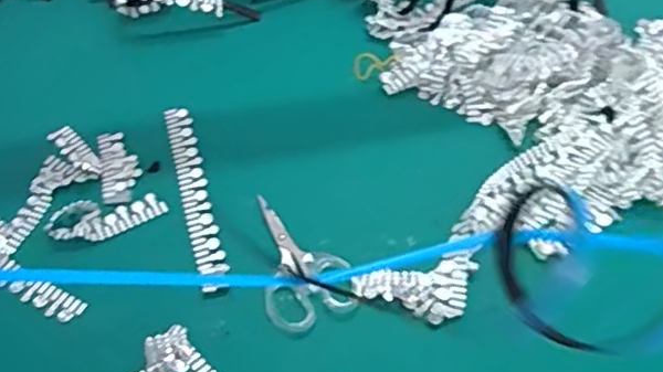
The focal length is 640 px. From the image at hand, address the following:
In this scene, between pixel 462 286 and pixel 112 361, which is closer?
pixel 112 361

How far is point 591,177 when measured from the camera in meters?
0.527

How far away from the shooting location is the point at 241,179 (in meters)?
0.522

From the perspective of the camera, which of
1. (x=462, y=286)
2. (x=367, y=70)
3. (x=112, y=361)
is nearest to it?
(x=112, y=361)

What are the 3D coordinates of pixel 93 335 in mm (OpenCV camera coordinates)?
(-168, 106, 434)

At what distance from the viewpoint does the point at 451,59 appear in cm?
58.8

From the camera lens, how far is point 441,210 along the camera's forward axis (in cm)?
51.9

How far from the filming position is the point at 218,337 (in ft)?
1.435

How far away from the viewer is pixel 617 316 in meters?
0.455

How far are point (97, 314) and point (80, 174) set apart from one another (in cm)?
12.8

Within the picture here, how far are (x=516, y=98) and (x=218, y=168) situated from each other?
251mm

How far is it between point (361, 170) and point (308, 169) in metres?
0.044

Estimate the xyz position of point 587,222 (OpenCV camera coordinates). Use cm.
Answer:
(18.3, 2.7, 50.2)

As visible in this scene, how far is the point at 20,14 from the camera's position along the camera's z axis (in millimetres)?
663

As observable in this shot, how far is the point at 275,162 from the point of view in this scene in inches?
21.32

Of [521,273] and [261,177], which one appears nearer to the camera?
[521,273]

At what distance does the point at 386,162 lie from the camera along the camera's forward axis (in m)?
0.549

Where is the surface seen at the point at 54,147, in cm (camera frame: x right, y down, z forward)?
(-24.0, -3.4, 53.3)

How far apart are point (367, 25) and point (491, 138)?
16.8 centimetres

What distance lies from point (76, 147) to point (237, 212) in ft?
0.512

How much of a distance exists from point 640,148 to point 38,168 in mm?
477

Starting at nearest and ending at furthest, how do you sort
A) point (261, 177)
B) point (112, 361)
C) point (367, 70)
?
point (112, 361)
point (261, 177)
point (367, 70)

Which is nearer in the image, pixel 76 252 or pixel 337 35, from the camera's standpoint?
pixel 76 252
